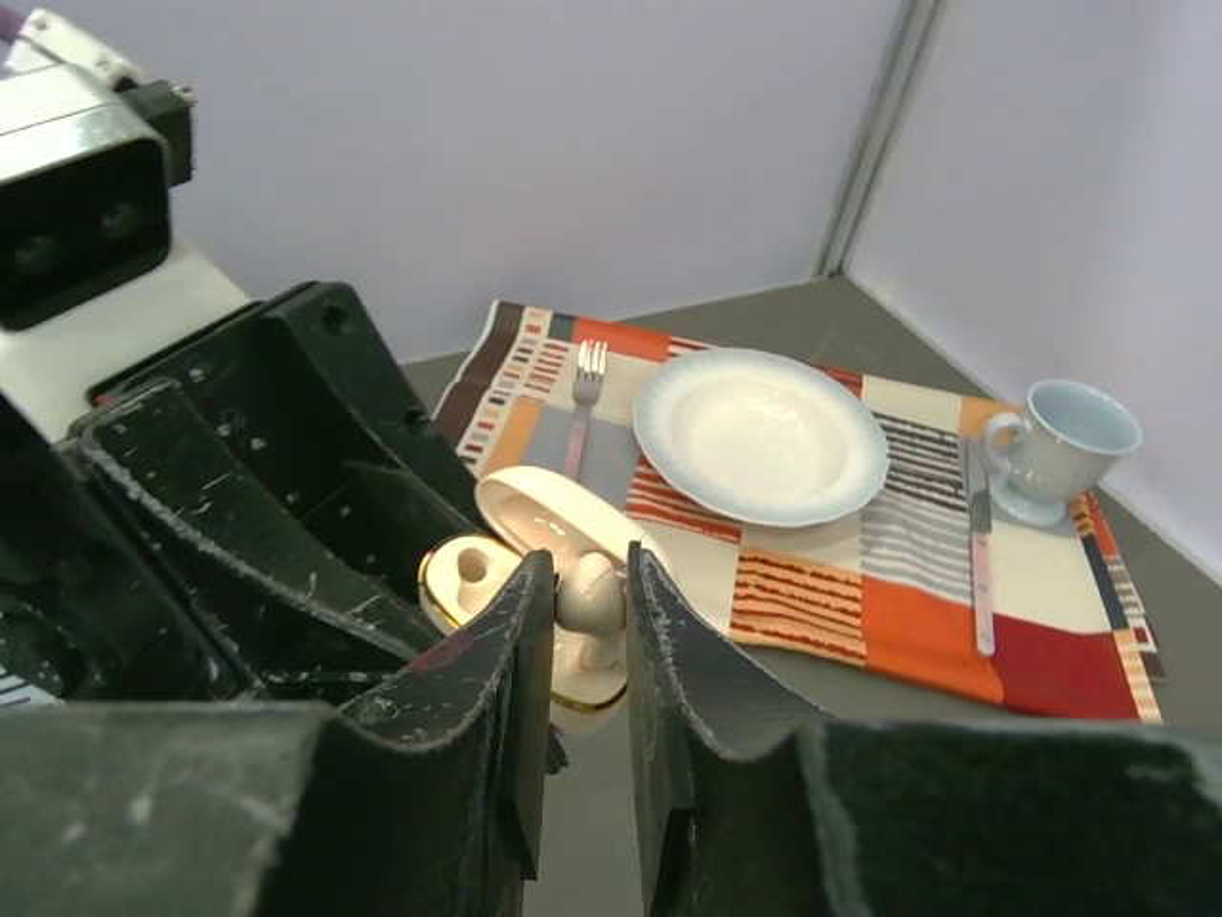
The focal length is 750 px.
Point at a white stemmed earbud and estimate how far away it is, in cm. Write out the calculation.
Pixel: (592, 610)
Edges: (590, 553), (590, 669)
Span in pixels = 669 - 553 = 116 px
Real span: about 2.4 cm
Depth = focal length * real span / span in pixels = 750 * 2.4 / 116 = 15.5 cm
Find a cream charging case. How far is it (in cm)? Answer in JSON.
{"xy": [531, 507], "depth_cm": 16.5}
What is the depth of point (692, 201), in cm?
76.7
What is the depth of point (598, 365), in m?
0.68
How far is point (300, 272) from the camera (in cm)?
62.6
